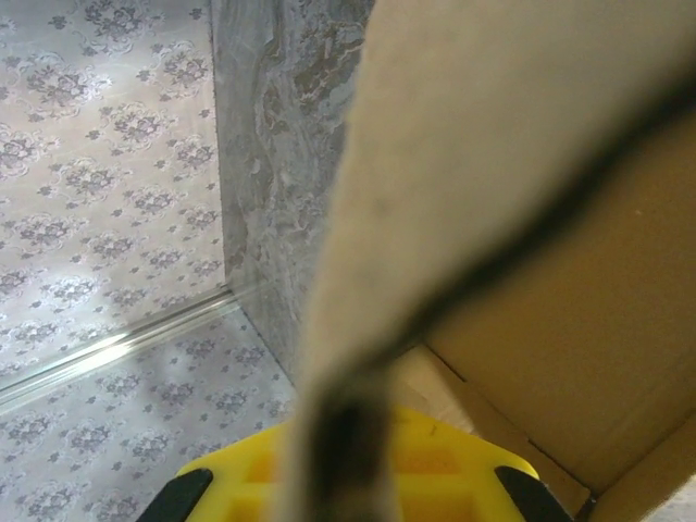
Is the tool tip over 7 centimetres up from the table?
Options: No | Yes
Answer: Yes
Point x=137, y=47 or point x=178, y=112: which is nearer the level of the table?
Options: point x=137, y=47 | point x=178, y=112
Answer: point x=178, y=112
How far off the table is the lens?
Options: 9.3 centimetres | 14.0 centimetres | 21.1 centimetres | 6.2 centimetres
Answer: 21.1 centimetres
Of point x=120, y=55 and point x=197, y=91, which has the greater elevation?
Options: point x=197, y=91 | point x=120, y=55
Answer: point x=120, y=55
